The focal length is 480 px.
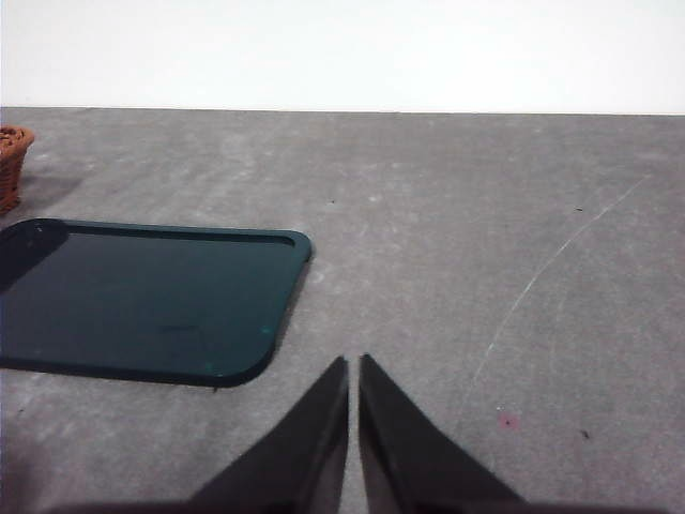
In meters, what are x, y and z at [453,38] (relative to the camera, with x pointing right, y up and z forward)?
(0.133, 0.284, 0.632)

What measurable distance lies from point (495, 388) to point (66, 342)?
259 millimetres

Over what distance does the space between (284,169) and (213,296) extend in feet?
0.749

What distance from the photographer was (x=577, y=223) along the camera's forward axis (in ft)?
1.364

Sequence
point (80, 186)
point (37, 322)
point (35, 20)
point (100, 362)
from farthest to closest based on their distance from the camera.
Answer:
point (35, 20) → point (80, 186) → point (37, 322) → point (100, 362)

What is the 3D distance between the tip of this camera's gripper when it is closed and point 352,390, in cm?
15.1

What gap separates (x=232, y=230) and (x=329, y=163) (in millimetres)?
176

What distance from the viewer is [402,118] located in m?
0.667

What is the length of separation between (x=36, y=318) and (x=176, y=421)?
0.143 meters

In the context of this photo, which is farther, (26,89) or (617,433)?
(26,89)

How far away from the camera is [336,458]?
96 mm

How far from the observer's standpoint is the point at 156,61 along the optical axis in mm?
699

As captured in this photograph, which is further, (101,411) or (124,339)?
(124,339)

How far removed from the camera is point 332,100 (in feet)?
2.278

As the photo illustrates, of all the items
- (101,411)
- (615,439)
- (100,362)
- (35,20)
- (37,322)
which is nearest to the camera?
(615,439)

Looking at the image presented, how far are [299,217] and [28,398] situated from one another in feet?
0.797

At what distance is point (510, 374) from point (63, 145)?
0.600 metres

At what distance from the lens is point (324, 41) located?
0.654 metres

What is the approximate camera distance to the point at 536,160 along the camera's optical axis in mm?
535

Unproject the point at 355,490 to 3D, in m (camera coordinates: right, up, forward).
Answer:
(0.002, -0.107, 0.219)

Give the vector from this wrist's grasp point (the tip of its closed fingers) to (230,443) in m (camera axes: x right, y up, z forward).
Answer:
(-0.061, -0.064, 0.119)

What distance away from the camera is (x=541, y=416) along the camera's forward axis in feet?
0.824

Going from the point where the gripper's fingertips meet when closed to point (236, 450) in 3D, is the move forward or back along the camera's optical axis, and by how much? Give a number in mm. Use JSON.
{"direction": "forward", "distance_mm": 116}

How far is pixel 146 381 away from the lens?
27.8cm

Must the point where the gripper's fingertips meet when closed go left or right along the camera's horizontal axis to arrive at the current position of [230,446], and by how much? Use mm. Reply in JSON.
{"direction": "left", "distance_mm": 61}

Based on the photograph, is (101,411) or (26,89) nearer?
(101,411)

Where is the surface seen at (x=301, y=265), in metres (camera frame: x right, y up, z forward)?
(-0.037, -0.007, 0.362)
